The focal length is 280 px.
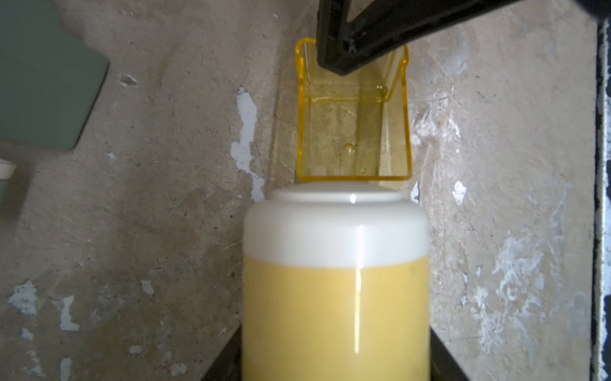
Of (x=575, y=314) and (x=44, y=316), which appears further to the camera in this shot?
(x=44, y=316)

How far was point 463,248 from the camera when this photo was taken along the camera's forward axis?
0.138 metres

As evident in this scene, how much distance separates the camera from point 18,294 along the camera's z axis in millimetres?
159

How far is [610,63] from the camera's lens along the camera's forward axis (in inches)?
5.22

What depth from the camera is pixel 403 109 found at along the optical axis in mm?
138

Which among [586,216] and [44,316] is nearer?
[586,216]

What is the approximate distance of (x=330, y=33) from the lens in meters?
0.103

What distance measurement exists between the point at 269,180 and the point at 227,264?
1.76 inches

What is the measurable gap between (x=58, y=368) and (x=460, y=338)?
0.195 m

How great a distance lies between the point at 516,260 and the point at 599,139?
7.7cm

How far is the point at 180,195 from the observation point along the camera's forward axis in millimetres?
153

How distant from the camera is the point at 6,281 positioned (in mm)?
159

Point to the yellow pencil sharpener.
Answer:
(336,305)

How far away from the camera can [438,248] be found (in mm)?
139

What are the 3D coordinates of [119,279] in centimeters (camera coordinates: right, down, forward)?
(-9.0, 4.1, 15.4)

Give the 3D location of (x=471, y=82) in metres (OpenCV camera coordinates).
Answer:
(0.090, -0.055, 0.140)

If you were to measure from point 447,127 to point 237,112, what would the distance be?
11.1 cm
